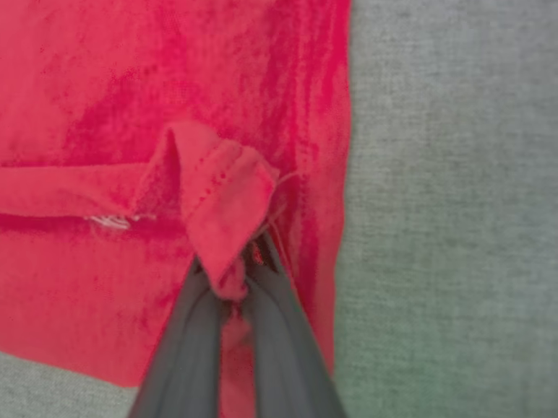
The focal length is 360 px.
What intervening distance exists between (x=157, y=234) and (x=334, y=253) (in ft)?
0.19

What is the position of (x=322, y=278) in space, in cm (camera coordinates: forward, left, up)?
(10.9, -1.3, -2.1)

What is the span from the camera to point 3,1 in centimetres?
12.7

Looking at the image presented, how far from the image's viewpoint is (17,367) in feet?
0.41

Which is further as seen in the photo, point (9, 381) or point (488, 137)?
point (9, 381)

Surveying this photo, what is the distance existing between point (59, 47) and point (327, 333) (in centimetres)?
14.0

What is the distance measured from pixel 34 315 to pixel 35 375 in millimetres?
24

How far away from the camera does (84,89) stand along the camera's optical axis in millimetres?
121

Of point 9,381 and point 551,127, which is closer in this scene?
point 551,127

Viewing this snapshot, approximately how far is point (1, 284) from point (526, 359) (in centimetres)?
17.6

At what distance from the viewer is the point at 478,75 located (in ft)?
0.35

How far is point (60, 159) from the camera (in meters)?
0.12

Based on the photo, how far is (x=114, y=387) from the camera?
0.396 ft

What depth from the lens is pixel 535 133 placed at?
10.5 cm

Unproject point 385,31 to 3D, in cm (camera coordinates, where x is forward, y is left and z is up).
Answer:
(11.1, -3.2, 5.4)

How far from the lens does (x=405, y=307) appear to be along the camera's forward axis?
0.354 feet

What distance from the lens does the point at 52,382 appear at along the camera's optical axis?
0.12 m

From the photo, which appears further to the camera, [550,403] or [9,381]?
[9,381]

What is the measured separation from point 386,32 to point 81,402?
0.541 ft

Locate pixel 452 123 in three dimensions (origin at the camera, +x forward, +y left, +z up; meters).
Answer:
(0.107, -0.049, 0.025)

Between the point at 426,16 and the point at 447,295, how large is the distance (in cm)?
8.2
